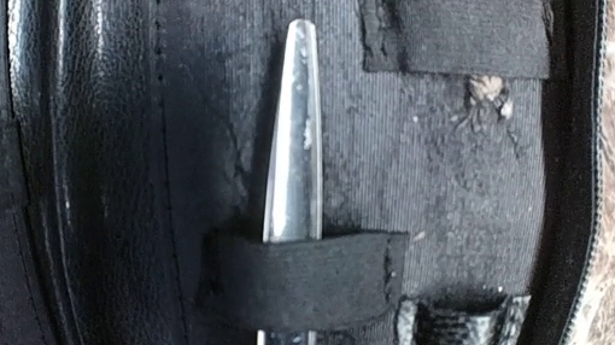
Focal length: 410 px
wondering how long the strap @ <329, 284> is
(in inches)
1.6 in or so.
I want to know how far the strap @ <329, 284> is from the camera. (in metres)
I'd say 0.076 m.
